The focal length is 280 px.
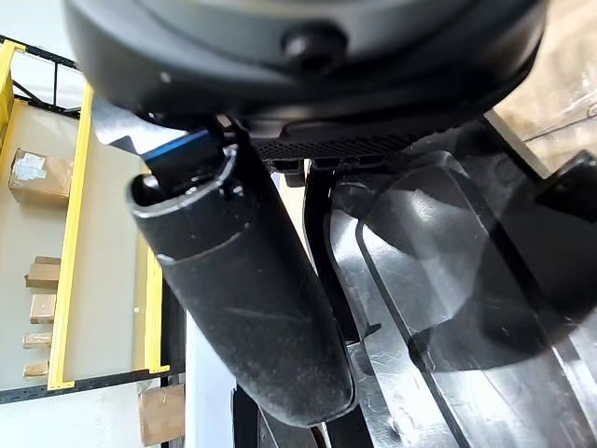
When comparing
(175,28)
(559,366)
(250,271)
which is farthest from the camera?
(559,366)

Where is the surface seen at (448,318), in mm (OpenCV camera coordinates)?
(62, 35, 115)

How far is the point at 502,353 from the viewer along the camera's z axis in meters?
0.104

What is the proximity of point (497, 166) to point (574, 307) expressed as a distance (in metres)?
0.055

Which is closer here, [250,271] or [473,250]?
[250,271]

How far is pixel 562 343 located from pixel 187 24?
13.9 cm

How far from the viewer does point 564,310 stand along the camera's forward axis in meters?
0.095

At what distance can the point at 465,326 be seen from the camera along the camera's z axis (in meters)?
0.111

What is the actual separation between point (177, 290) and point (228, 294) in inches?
0.45

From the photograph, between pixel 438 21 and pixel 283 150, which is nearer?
pixel 438 21

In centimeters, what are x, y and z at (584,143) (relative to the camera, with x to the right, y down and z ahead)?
(14.0, -4.3, 13.6)

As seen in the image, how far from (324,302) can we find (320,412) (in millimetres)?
33

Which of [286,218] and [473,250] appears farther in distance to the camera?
[473,250]

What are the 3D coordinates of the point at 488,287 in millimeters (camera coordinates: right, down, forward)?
(74, 21, 109)

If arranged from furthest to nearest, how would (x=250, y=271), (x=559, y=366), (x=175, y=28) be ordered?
1. (x=559, y=366)
2. (x=250, y=271)
3. (x=175, y=28)

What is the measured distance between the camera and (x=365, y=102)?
51 mm

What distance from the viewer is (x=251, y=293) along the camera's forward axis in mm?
64

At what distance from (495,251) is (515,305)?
21mm

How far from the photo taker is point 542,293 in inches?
3.90

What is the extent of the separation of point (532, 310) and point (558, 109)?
0.380 ft

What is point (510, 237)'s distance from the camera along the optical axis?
0.343 feet

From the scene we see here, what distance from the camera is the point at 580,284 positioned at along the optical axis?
9.2cm

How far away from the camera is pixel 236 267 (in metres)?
0.062
